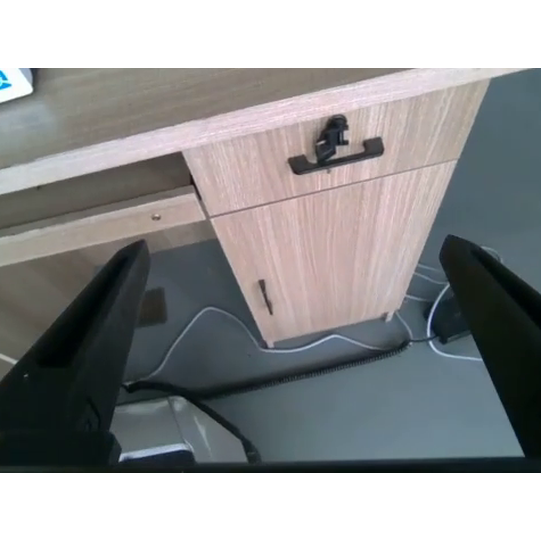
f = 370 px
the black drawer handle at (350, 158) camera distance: 16in.
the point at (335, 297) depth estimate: 29in.
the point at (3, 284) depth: 31in.
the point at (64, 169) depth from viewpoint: 14in.
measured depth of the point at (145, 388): 37in.
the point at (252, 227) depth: 20in.
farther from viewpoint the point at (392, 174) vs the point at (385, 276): The point at (385, 276).
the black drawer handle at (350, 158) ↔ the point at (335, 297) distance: 15in.
